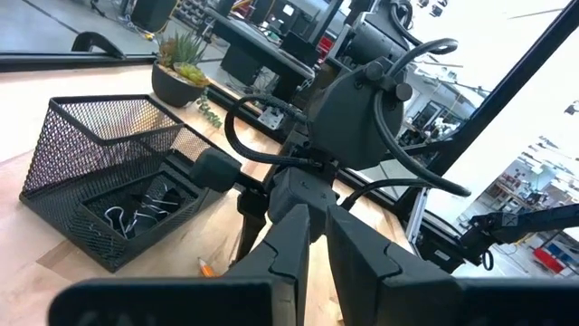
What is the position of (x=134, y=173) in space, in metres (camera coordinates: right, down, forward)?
(-0.186, 0.009, 0.343)

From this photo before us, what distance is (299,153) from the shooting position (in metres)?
0.27

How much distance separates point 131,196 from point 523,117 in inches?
155.36

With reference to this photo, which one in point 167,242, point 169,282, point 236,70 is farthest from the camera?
point 236,70

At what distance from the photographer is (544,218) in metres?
0.62

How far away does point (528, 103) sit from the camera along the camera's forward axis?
122.41 inches

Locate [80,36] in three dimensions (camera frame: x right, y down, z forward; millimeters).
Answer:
(-390, -239, 534)

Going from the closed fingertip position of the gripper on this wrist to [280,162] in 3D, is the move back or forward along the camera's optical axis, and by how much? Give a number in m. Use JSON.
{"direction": "forward", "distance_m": 0.151}

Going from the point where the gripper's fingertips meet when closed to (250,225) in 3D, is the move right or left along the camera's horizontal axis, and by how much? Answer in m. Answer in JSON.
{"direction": "left", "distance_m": 0.050}

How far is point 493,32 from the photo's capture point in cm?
335.5

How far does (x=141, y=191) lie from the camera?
334 millimetres

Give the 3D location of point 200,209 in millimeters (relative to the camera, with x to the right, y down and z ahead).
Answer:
(-116, 55, 371)

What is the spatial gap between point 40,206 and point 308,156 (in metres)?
0.24

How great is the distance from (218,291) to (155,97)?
60.0 centimetres

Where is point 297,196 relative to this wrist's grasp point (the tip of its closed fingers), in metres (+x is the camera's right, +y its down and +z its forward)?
(-0.006, 0.004, 0.108)

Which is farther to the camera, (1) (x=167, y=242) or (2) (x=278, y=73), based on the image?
(2) (x=278, y=73)

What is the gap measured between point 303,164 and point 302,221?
17.0 cm

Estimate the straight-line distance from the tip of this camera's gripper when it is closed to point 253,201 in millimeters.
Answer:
165

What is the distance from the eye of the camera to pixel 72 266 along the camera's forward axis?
0.23 metres

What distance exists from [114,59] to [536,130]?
155.50 inches

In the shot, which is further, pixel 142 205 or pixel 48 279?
pixel 142 205

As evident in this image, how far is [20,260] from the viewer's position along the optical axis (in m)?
0.22

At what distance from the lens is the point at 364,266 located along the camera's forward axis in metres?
0.07

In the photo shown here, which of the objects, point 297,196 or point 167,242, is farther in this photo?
point 167,242

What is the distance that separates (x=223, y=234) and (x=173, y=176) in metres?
0.10

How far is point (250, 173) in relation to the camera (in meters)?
0.53

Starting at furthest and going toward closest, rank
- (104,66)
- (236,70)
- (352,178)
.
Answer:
(236,70), (352,178), (104,66)
